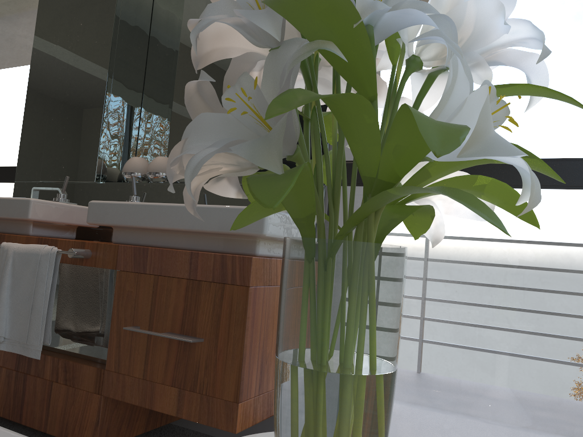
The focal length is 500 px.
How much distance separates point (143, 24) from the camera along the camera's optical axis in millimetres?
2602

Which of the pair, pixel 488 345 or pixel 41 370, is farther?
pixel 488 345

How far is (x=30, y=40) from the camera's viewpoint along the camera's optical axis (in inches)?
304

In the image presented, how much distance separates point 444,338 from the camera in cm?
373

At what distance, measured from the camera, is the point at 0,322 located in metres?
1.69

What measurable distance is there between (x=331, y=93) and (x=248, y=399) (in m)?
1.00

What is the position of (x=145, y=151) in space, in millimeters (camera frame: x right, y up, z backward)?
(-742, 314, -2564)

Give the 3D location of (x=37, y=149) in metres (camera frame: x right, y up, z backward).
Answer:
(-1.32, 0.33, -2.61)

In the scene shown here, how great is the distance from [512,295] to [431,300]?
331 cm

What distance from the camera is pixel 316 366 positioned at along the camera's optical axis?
50 cm

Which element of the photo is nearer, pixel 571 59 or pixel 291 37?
pixel 291 37

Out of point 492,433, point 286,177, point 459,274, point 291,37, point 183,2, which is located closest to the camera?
point 286,177

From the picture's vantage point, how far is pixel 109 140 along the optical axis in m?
2.43

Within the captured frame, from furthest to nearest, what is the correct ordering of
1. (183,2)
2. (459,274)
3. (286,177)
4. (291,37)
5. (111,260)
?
(459,274), (183,2), (111,260), (291,37), (286,177)

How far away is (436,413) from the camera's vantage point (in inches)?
242

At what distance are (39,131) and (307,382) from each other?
2566 mm

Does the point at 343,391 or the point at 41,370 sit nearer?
the point at 343,391

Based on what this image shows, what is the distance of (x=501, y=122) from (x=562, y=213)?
3.72 m

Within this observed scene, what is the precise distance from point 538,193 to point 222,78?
5.93 feet

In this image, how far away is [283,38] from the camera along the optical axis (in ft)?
1.79

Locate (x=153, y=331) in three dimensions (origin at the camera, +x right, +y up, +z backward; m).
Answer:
(-0.42, -0.36, -1.54)

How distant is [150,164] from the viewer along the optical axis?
2.29m

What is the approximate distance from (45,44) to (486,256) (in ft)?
10.7
